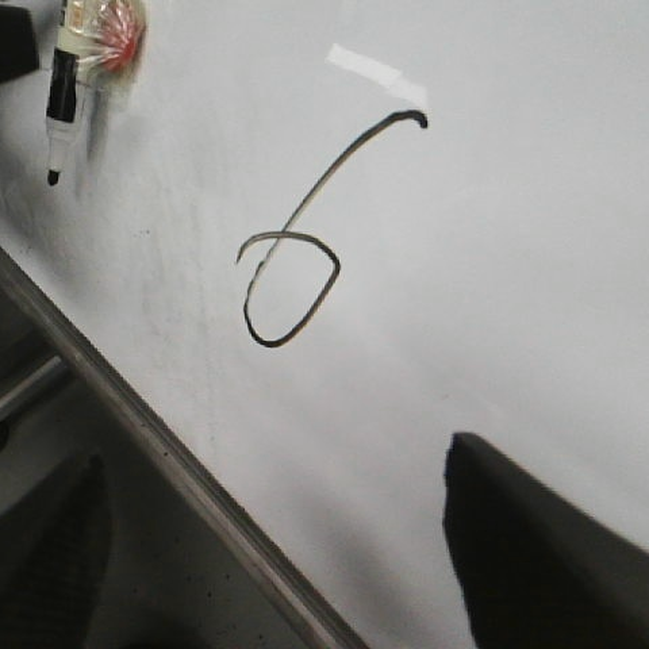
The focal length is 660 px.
(1) Give the distance from the end effector fingertips to the marker near (64, 111).
[1] 13.0 centimeters
[2] 22.7 centimeters
Solution: [2]
